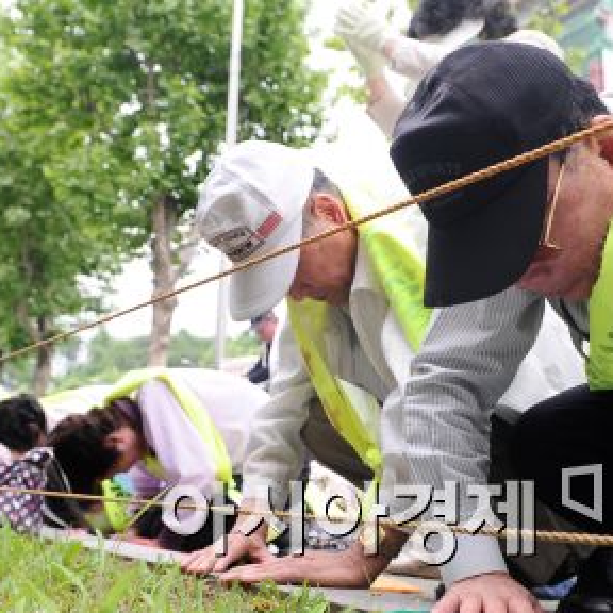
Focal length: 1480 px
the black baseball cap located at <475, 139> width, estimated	0.16 metres
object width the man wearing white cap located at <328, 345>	0.38 metres
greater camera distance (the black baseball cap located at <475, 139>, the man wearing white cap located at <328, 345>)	the man wearing white cap
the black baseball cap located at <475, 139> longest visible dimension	0.26 metres
